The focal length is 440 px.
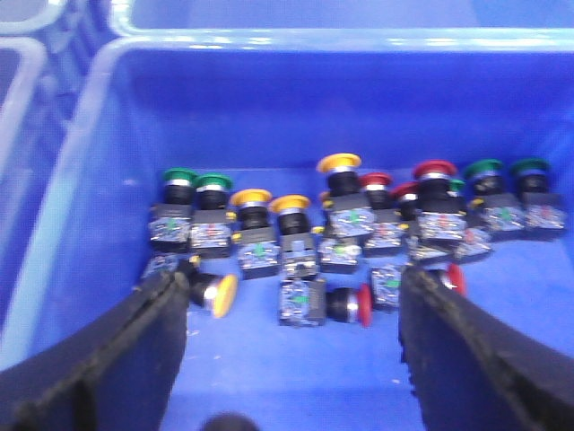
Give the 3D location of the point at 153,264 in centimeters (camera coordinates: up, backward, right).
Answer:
(-5.9, -37.9, -11.5)

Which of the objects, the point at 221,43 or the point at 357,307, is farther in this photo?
the point at 357,307

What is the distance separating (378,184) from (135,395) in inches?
14.27

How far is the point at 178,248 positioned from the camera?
0.393 m

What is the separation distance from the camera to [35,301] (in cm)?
23.0

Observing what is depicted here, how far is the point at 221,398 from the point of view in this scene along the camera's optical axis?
0.353 meters

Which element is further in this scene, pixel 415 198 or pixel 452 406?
pixel 415 198

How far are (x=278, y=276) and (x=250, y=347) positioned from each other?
6.6cm

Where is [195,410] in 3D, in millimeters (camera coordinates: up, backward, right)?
(-169, -348, -73)

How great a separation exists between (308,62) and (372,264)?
193mm

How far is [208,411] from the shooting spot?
34.8cm

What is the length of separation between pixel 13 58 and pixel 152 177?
0.140 meters

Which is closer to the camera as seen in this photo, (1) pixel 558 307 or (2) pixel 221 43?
(2) pixel 221 43

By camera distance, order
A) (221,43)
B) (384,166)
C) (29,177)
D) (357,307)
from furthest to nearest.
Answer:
(384,166)
(357,307)
(221,43)
(29,177)

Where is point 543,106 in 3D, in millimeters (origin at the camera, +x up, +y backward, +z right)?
(79, -394, 228)

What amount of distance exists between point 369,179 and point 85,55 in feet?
0.954

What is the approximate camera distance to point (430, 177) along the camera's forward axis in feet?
1.314

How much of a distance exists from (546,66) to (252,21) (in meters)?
0.373

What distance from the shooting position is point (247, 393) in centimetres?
35.6

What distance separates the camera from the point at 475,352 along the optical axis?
78 millimetres

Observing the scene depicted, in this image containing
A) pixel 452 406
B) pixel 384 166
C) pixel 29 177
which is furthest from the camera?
pixel 384 166

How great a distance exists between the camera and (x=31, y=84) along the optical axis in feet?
1.037

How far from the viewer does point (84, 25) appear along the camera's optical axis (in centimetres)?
40.8
